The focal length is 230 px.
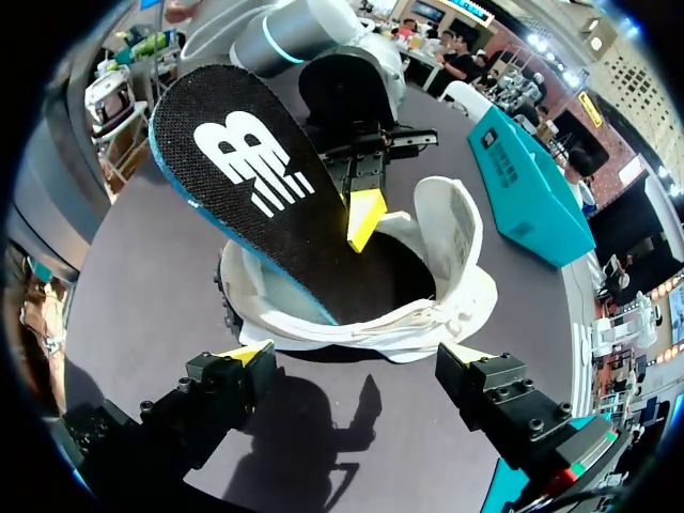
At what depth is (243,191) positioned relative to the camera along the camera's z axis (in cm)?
6.8

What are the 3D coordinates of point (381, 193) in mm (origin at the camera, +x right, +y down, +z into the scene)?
(16, -46, 144)

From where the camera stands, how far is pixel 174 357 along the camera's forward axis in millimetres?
149

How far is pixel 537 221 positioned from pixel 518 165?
0.119 m

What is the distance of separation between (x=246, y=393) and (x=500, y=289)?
372mm

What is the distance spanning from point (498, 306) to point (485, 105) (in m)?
1.452

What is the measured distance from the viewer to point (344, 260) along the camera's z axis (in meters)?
0.130

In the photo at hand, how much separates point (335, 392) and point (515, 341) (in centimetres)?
29.5

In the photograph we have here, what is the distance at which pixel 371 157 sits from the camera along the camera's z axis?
0.162 metres

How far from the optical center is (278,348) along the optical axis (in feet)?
0.594

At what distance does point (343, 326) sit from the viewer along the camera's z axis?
125 mm

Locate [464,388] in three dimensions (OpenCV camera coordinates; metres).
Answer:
(0.041, 0.048, 0.070)

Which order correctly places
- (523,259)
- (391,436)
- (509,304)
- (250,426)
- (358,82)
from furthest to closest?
1. (523,259)
2. (509,304)
3. (391,436)
4. (250,426)
5. (358,82)

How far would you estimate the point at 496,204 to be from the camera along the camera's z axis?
1.288ft

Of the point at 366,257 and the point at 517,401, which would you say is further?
the point at 366,257

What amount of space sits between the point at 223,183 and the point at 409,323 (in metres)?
0.118

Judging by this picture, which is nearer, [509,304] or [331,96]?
[331,96]

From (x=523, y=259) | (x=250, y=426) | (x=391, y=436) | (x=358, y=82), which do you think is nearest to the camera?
(x=358, y=82)

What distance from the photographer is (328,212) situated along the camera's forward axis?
4.58 inches

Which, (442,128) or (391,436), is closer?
(391,436)

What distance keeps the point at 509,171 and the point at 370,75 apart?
39.0 cm

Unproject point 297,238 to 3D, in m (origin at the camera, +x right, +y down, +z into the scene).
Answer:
(-0.026, -0.010, 0.094)

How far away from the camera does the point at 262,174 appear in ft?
0.248
